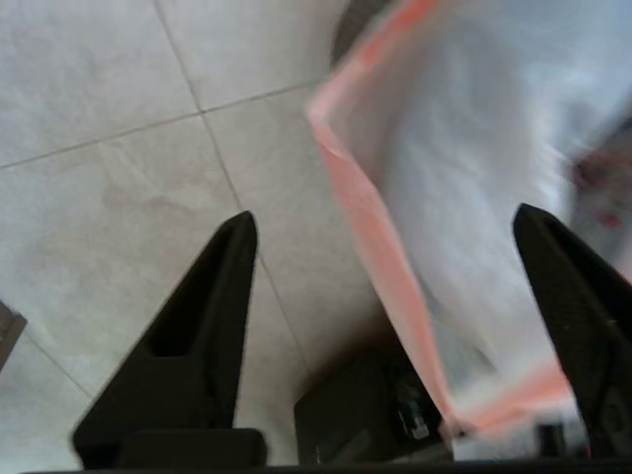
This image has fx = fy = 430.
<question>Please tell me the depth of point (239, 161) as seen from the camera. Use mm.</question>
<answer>477 millimetres.</answer>
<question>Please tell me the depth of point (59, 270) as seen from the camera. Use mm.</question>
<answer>524 millimetres.</answer>
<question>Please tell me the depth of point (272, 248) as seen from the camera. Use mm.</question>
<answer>551 millimetres.</answer>
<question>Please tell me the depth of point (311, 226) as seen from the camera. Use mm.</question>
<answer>542 millimetres.</answer>
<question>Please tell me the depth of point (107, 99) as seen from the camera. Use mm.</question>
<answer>423 millimetres.</answer>
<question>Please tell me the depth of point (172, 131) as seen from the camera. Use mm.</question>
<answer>449 millimetres.</answer>
